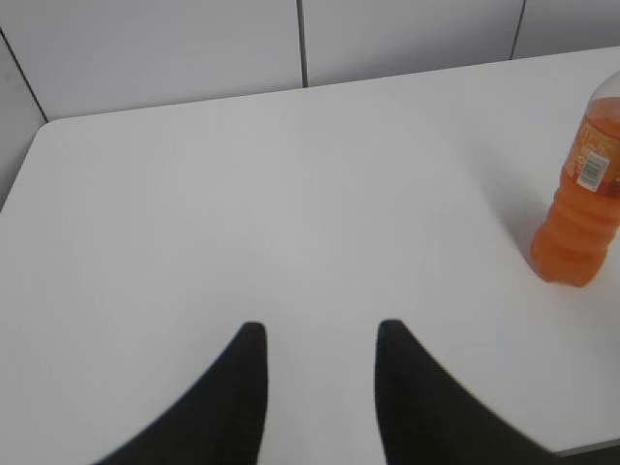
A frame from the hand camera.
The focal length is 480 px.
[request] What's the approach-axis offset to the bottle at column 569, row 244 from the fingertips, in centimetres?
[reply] 27.1 centimetres
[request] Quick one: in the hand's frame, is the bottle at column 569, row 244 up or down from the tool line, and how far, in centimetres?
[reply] down 9.1 centimetres
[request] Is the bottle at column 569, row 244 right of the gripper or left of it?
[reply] right
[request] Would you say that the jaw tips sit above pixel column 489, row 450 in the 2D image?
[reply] yes
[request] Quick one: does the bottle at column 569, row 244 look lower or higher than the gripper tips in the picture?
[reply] higher
